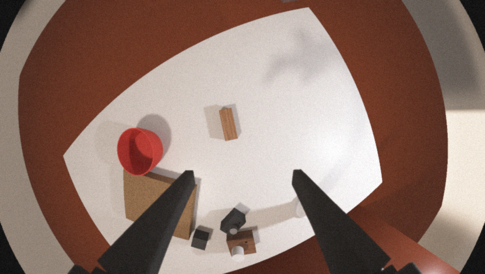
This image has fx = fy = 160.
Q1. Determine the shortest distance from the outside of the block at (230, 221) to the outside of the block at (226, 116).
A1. 19.9 cm.

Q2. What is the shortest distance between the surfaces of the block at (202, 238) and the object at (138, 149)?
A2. 22.8 cm.

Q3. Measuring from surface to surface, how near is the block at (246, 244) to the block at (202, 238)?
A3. 5.5 cm.

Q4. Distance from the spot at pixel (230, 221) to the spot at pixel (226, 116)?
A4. 28.1 cm.

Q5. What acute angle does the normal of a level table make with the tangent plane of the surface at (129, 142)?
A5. 9°.

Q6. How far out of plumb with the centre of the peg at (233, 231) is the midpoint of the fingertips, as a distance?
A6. 23.5 cm.

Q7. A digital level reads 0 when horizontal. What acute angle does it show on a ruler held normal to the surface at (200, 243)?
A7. 90°.

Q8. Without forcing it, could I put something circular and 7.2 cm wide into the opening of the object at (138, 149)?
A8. Yes.

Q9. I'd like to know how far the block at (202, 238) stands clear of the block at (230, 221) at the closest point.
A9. 6.1 cm.

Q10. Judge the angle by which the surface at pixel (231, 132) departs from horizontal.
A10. 0°.

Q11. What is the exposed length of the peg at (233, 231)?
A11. 1.7 cm.

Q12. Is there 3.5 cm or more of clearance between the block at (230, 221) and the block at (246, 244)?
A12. No.

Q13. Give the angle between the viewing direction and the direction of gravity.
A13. 5°.

